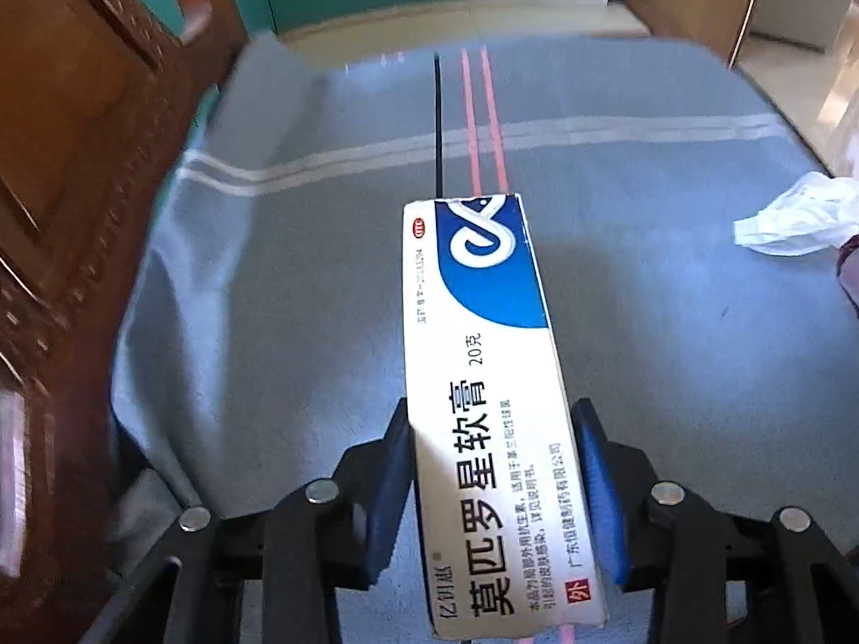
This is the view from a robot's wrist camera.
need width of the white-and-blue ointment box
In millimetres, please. 39
